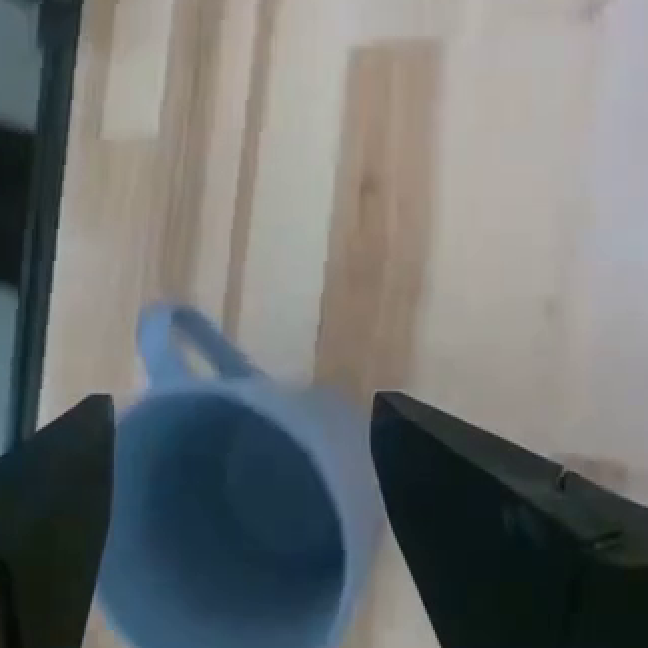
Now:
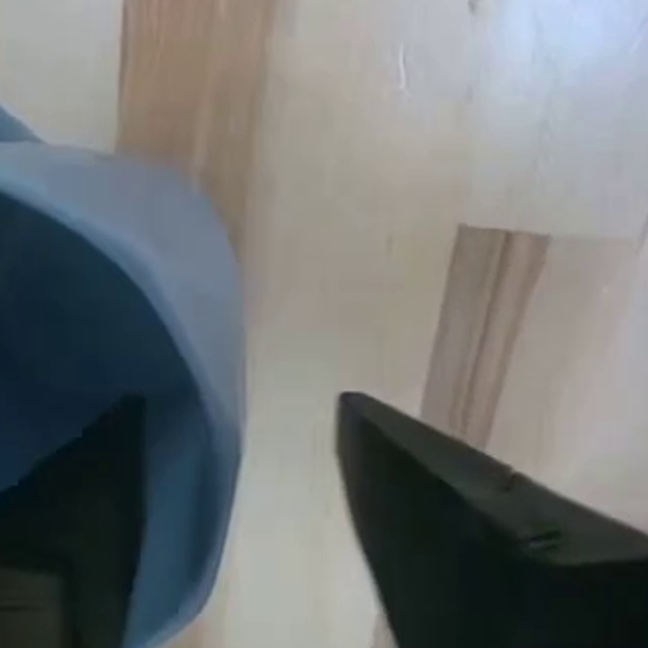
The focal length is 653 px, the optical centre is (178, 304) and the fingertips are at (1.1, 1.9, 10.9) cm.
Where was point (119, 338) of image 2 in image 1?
[298, 504]
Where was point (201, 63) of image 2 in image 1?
[370, 330]
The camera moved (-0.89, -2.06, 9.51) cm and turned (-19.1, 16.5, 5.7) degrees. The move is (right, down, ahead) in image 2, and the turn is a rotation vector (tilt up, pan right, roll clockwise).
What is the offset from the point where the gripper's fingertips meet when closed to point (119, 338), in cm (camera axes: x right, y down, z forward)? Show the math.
Match in image 1: (298, 504)
Lens distortion: small
Without the rotation = (298, 504) rotated by (19.1, -16.5, -5.7) degrees = (114, 275)
Parallax in y = 275 - 338 = -63 px
Pixels from centre = 275 - 304 = -29 px
Depth = (focal length × move down - pixels from centre × move ahead) / parallax = (653 × (-2.06) - (-29) × 9.51) / (-63) = (-1345.18 - (-275.79)) / (-63) = -1069.39 / (-63) = 17.0 cm
Right of the camera = (x - centre x) × depth / focal length = (119 - 178) × 17.0 / 653 = -1.5 cm
Down from the camera = (y - centre y) × depth / focal length = (338 - 304) × 17.0 / 653 = 0.9 cm
Offset = (right, down, depth) - fingertips = (-1.5, 0.9, 17.0) - (1.1, 1.9, 10.9) = (-2.6, -1.0, 6.1) cm
Between the fingers? no
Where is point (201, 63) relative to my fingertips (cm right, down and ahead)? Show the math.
Match in image 1: (370, 330)
Lens distortion: small
Without the rotation = (370, 330) rotated by (19.1, -16.5, -5.7) degrees = (170, 99)
Parallax in y = 99 - 63 = 36 px
Pixels from centre = 99 - 304 = -205 px
Depth = (focal length × move down - pixels from centre × move ahead) / parallax = (653 × (-2.06) - (-205) × 9.51) / 36 = (-1345.18 - (-1949.55)) / 36 = 604.37 / 36 = 16.8 cm
Right of the camera = (x - centre x) × depth / focal length = (201 - 178) × 16.8 / 653 = 0.6 cm
Down from the camera = (y - centre y) × depth / focal length = (63 - 304) × 16.8 / 653 = -6.2 cm
Offset = (right, down, depth) - fingertips = (0.6, -6.2, 16.8) - (1.1, 1.9, 10.9) = (-0.5, -8.1, 5.9) cm
Between the fingers? no
